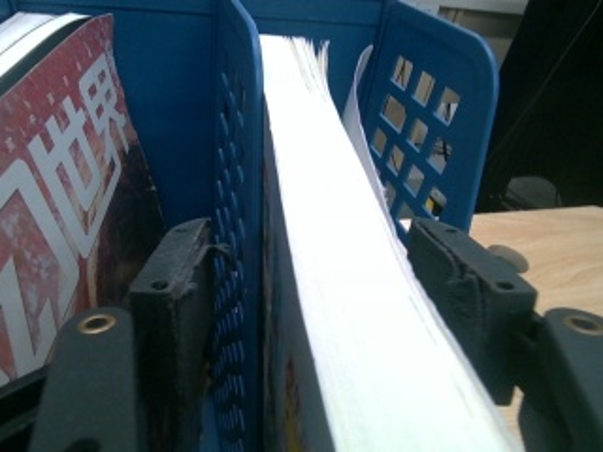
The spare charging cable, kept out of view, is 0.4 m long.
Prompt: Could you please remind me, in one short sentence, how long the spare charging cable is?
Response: The spare charging cable is 0.4 m long.

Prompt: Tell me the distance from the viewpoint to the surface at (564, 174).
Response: Measured from the camera, the surface at (564, 174) is 1.613 m away.

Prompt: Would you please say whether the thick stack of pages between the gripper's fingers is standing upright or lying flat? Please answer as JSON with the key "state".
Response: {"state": "upright"}

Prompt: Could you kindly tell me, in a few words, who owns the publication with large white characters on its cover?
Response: Sorry, the photo can't show that.

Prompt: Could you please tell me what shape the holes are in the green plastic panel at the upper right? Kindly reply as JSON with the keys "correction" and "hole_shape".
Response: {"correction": "The panel is blue, not green.", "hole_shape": "roughly square or diamond-shaped"}

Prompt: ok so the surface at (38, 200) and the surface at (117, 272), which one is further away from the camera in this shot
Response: When the surface at (38, 200) and the surface at (117, 272) are compared by camera distance, the farther is the surface at (117, 272).

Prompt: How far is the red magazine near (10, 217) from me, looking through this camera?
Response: In this image, the depth of the red magazine near (10, 217) is roughly 0.085 m.

